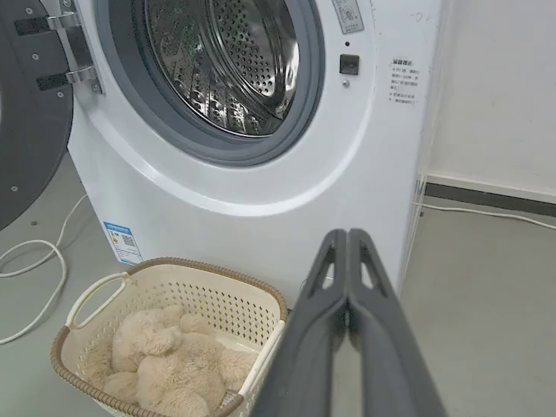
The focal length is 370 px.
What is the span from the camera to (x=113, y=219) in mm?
782

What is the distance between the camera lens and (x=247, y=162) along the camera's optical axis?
57.3 cm

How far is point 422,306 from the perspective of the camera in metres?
0.717

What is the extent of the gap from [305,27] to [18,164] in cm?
45.5

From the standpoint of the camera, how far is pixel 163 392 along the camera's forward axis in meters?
0.528

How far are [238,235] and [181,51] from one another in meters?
0.349

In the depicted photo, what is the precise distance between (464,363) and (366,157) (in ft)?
1.411

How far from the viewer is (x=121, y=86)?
0.602 m

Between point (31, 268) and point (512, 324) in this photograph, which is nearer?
point (512, 324)

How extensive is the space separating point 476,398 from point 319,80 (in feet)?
1.810

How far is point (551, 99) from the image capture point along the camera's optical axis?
75.3 centimetres

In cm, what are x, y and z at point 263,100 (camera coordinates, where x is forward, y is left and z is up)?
(92.8, 3.3, 26.5)

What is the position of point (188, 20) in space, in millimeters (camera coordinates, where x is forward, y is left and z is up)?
(708, 160, 342)

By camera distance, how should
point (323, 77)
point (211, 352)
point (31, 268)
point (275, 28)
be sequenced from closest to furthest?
point (323, 77) < point (211, 352) < point (275, 28) < point (31, 268)

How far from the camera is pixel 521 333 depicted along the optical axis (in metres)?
0.633

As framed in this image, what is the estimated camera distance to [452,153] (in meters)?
0.921

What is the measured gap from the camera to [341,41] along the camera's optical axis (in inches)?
16.34

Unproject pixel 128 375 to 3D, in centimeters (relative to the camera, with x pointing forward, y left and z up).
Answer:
(57.9, 22.2, -24.9)

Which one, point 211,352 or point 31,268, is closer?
point 211,352

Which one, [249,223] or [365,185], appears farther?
[249,223]

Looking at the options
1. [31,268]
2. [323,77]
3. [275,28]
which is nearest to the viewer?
[323,77]

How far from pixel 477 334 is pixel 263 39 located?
0.766 m

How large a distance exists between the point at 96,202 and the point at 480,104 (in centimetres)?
86.7
